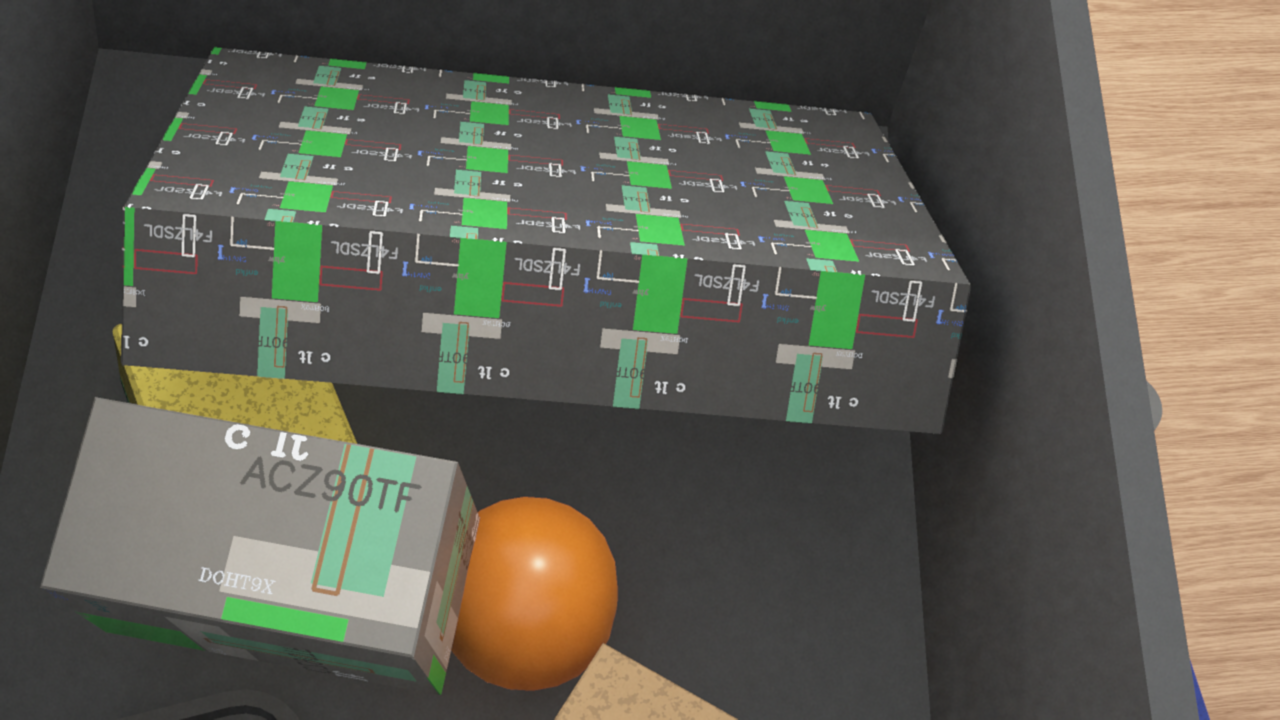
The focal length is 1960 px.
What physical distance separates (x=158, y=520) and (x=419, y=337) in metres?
0.109

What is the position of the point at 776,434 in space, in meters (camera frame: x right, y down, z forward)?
(0.058, 0.032, 0.837)

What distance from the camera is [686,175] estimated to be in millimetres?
764

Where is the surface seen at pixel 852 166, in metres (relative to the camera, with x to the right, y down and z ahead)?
(0.087, -0.079, 0.801)

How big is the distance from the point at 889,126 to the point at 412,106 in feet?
0.825

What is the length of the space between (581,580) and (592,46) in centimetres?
29.4

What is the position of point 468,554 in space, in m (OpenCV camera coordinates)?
(-0.062, 0.070, 0.707)

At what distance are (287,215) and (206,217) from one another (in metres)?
0.027

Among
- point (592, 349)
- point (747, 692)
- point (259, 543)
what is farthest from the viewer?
point (747, 692)

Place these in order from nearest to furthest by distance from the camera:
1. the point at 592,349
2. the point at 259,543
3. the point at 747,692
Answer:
the point at 259,543
the point at 592,349
the point at 747,692

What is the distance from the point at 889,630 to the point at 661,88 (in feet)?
0.939

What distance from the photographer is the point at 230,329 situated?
678mm

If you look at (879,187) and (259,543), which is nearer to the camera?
(259,543)

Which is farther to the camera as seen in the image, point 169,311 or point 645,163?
point 645,163

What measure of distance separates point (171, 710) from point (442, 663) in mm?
110

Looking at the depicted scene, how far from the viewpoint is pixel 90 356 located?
0.814 metres

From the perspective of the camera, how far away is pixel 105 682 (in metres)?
0.736

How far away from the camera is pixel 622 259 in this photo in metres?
0.676

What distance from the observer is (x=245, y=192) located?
0.685 meters

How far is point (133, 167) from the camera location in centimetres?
87.1

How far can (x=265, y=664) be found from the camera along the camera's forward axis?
748mm

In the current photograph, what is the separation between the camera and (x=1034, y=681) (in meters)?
0.646

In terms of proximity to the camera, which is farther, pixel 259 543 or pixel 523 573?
pixel 523 573
